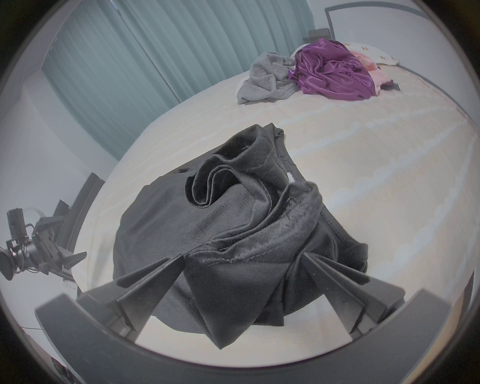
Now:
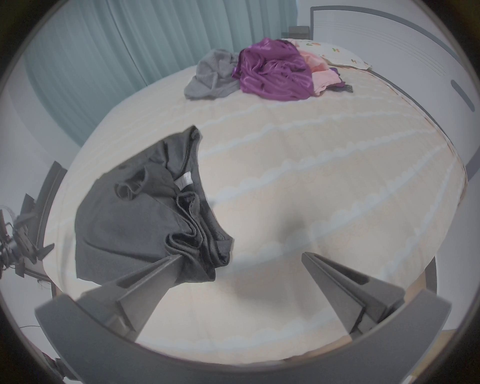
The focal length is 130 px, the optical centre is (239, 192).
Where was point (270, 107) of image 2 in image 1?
[343, 106]
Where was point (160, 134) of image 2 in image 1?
[224, 136]
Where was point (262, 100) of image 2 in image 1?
[330, 100]
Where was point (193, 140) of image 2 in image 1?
[277, 138]
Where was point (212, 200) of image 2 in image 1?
[331, 205]
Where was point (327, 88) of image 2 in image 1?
[380, 88]
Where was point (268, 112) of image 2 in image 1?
[345, 111]
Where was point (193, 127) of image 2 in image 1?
[272, 124]
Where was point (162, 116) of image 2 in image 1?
[217, 121]
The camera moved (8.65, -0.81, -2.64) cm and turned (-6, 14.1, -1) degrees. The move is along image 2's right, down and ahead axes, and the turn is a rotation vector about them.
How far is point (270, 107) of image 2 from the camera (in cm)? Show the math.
Match in image 1: (343, 106)
Lens distortion: too large to triangulate
Depth by eye: about 21.8 cm
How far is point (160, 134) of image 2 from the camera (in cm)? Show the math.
Match in image 1: (224, 136)
Lens distortion: too large to triangulate
Depth by eye: about 23.9 cm
